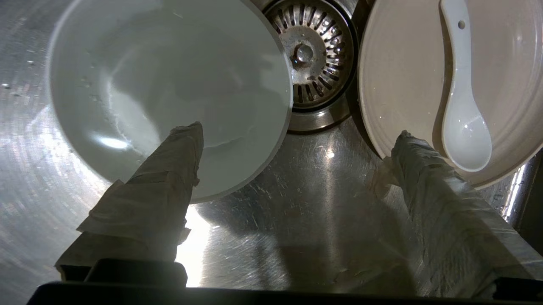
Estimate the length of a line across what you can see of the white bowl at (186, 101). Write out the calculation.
Real size ~ 12.5 cm
Endpoints: (52, 101), (292, 101)
Size in pixels = 292 - 52 = 240 px
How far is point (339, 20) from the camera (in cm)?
19.5
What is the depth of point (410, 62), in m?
0.212
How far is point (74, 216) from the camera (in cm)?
19.2
